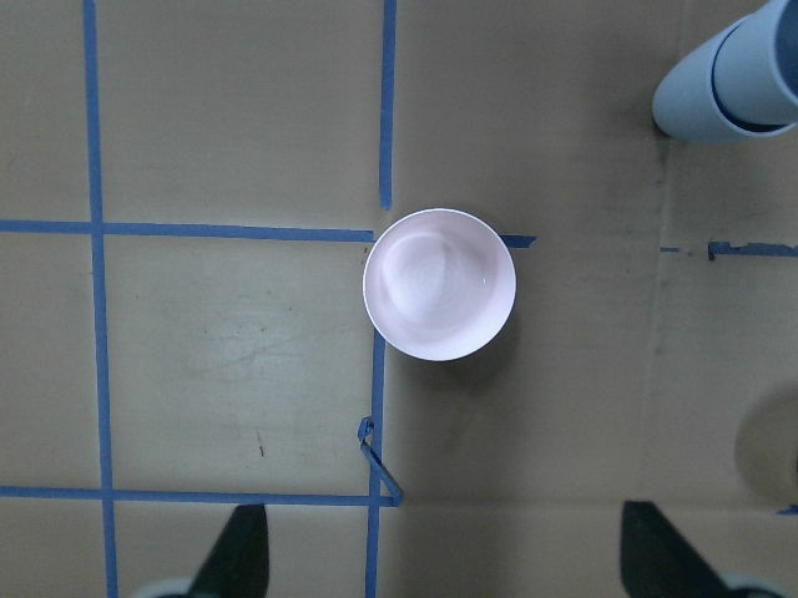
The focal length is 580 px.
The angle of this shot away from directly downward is 9°.
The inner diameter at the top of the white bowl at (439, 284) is 11.1 centimetres.
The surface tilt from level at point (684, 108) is 85°.
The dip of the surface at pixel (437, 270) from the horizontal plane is 2°.
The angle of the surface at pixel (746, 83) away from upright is 6°.
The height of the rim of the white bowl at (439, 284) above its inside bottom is 4.3 centimetres.
